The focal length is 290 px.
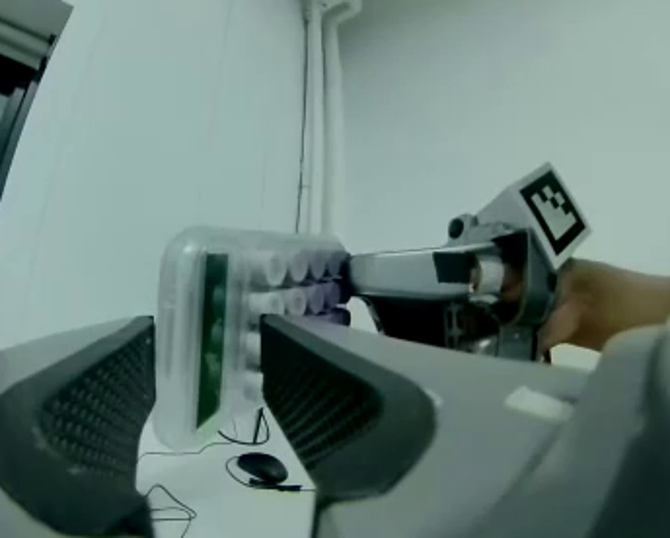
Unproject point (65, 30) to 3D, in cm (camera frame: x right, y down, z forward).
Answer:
(-59.2, -53.8, 32.7)

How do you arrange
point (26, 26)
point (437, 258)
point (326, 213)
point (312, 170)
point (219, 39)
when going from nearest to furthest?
point (437, 258)
point (26, 26)
point (219, 39)
point (312, 170)
point (326, 213)

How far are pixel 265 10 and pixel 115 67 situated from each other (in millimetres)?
933

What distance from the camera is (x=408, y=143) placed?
1387 millimetres

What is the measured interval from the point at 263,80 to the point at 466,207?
3.330 ft

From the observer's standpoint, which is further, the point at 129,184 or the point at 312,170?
the point at 312,170

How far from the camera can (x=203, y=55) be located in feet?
2.44

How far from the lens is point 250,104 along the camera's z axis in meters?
0.97

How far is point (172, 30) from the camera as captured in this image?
615mm

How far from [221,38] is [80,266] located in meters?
0.94

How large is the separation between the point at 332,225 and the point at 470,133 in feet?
2.48

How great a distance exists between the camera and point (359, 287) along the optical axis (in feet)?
0.61

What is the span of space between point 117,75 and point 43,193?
1.260 feet

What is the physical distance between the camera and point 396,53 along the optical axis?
1408 mm

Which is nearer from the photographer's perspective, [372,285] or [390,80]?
[372,285]

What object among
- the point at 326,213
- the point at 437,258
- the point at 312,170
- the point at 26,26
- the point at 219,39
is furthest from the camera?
the point at 326,213

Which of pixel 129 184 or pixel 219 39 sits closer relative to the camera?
pixel 129 184

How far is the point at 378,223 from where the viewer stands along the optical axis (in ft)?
4.68

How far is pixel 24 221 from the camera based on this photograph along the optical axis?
36.7cm

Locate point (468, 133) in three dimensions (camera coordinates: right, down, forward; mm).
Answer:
(640, -561, 1294)

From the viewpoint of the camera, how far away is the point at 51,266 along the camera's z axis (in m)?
0.45

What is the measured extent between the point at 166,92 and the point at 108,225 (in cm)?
43.6

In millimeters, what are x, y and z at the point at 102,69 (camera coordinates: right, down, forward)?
(-552, -482, 451)
